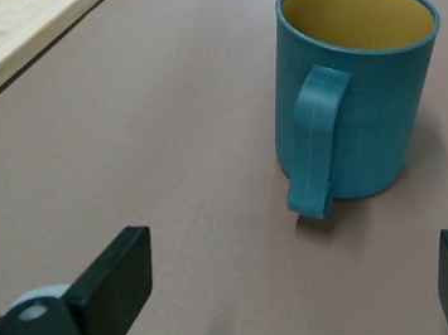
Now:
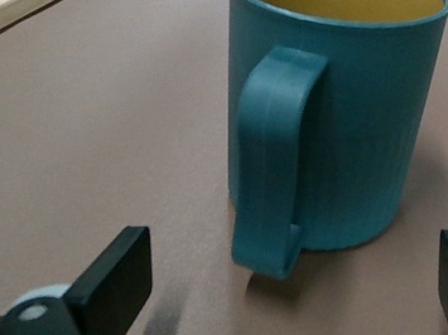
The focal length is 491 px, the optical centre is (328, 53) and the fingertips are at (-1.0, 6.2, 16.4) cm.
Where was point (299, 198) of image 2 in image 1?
[332, 165]
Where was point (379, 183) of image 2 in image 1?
[387, 152]
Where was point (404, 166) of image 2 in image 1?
[406, 140]
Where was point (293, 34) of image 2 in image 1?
[326, 58]
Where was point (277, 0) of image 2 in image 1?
[313, 28]
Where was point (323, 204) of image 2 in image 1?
[347, 168]
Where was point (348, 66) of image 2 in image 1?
[365, 79]
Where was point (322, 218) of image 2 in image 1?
[346, 177]
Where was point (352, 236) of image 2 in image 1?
[368, 188]
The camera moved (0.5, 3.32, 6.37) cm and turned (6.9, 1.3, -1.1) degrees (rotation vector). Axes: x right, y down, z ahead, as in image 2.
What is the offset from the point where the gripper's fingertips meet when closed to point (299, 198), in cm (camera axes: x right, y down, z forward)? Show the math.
Match in image 1: (332, 165)
Lens distortion: small
With the camera's turn undone = (332, 165) rotated by (-6.9, -1.3, 1.1) degrees = (318, 229)
Parallax in y = 229 - 198 = 31 px
Pixels from centre = 229 - 53 = 176 px
Depth = (focal length * move down - pixels from centre * move ahead) / parallax = (491 * 3.32 - 176 * 6.37) / 31 = (1630.12 - 1121.12) / 31 = 509 / 31 = 16.4 cm
Right of the camera = (x - centre x) * depth / focal length = (299 - 328) * 16.4 / 491 = -1.0 cm
Down from the camera = (y - centre y) * depth / focal length = (198 - 53) * 16.4 / 491 = 4.8 cm
From the fingertips = (right, down, depth) - fingertips = (-1.0, 4.8, 16.4) - (-1.0, 6.2, 16.4) = (0.0, -1.4, 0.0) cm
Between the fingers? maybe
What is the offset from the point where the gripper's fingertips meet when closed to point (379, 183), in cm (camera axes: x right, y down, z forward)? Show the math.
Match in image 1: (387, 152)
Lens distortion: small
With the camera's turn undone = (387, 152) rotated by (-6.9, -1.3, 1.1) degrees = (375, 216)
Parallax in y = 216 - 183 = 33 px
Pixels from centre = 216 - 53 = 163 px
Depth = (focal length * move down - pixels from centre * move ahead) / parallax = (491 * 3.32 - 163 * 6.37) / 33 = (1630.12 - 1038.31) / 33 = 591.81 / 33 = 17.9 cm
Right of the camera = (x - centre x) * depth / focal length = (379 - 328) * 17.9 / 491 = 1.9 cm
Down from the camera = (y - centre y) * depth / focal length = (183 - 53) * 17.9 / 491 = 4.7 cm
From the fingertips = (right, down, depth) - fingertips = (1.9, 4.7, 17.9) - (-1.0, 6.2, 16.4) = (2.9, -1.5, 1.5) cm
Between the fingers? no
